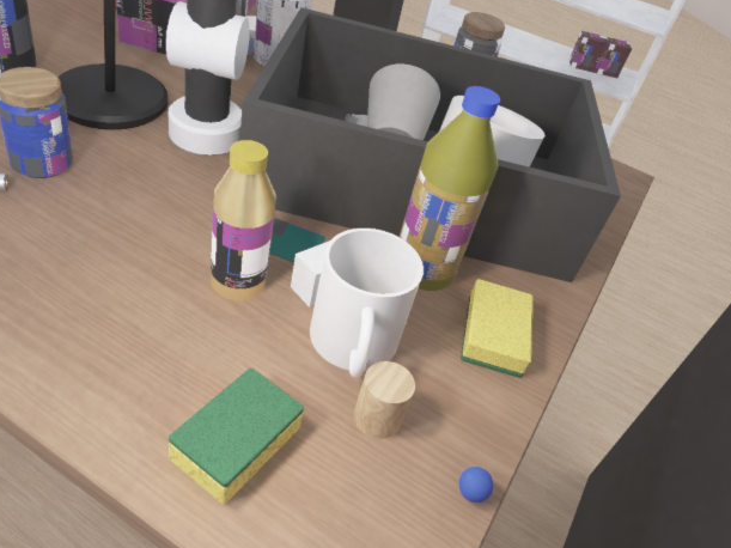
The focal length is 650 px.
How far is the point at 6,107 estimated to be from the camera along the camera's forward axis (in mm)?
617

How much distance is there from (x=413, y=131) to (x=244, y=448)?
393 millimetres

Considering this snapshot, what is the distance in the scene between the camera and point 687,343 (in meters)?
1.67

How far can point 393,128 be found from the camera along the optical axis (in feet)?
2.29

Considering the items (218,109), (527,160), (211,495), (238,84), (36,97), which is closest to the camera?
(211,495)

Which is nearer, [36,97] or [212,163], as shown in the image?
[36,97]

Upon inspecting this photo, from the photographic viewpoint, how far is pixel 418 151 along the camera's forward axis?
2.090ft

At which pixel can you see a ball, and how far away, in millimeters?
[475,483], 485 millimeters

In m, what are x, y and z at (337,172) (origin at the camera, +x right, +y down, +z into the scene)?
(-0.028, -0.104, 0.667)

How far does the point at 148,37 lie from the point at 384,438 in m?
0.67

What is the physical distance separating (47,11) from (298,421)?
0.77m

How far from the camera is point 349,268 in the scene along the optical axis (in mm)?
592

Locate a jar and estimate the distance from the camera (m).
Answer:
(34,122), 0.625 m

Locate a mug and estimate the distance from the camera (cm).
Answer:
(352, 306), 52.0 cm

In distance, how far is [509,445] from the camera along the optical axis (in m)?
0.55

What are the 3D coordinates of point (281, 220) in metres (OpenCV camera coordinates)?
(-0.090, -0.057, 0.698)

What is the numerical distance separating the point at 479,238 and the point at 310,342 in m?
0.23

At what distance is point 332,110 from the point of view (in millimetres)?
883

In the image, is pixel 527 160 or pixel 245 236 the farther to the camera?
pixel 527 160

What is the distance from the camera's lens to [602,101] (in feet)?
8.71

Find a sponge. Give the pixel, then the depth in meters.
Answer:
(235, 434), 0.470 meters
